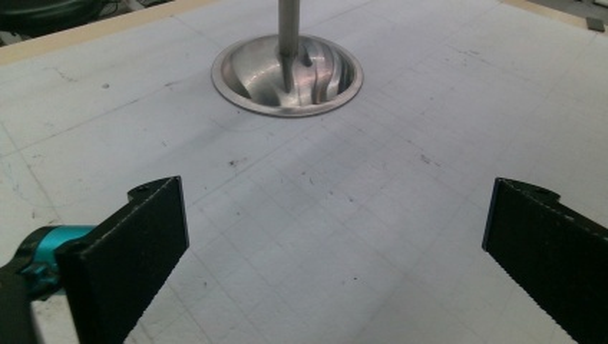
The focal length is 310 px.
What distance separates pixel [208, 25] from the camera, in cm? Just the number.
36.5

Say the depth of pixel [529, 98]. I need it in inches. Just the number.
12.0

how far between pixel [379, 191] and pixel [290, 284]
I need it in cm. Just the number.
9.0

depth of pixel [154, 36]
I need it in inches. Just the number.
13.4

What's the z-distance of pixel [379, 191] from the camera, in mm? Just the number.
219

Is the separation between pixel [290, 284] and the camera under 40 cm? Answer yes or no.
yes

